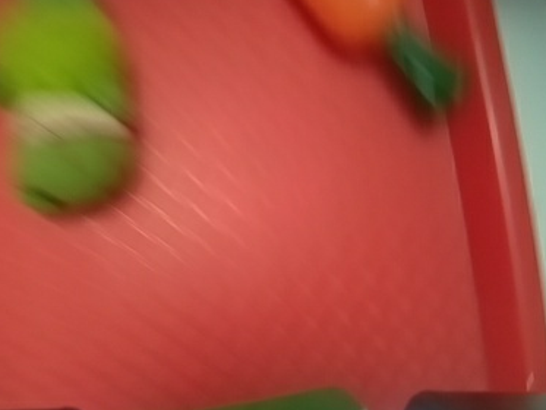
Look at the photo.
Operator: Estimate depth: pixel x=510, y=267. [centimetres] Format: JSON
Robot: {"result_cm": 16.7}
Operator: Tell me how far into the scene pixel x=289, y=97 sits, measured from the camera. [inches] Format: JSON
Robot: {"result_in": 6.7}
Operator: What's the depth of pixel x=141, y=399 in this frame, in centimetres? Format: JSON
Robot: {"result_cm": 15.0}
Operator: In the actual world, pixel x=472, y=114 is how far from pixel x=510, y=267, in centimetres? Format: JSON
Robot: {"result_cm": 5.3}
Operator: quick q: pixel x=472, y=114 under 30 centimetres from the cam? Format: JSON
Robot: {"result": true}
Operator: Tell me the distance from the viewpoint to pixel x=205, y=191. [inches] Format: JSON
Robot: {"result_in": 6.4}
